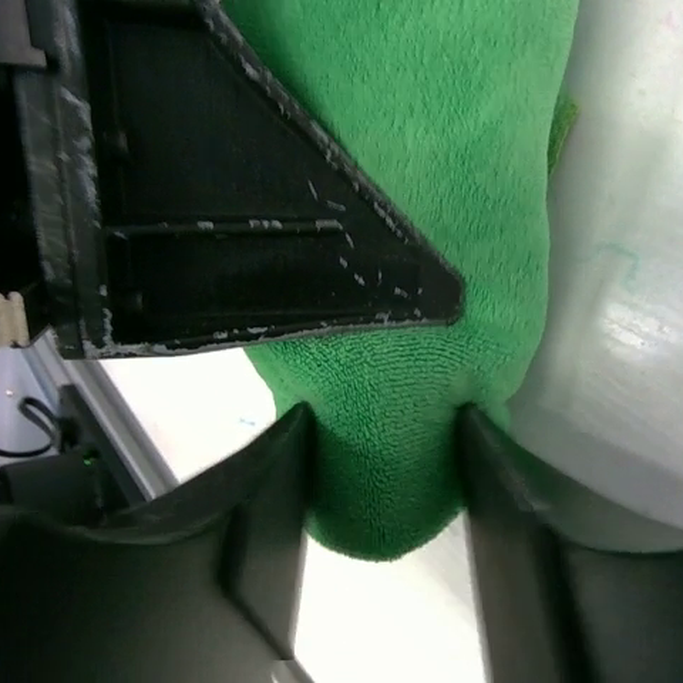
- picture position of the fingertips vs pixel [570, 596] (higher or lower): higher
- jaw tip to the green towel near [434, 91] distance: 3.2 in
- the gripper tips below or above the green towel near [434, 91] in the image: below
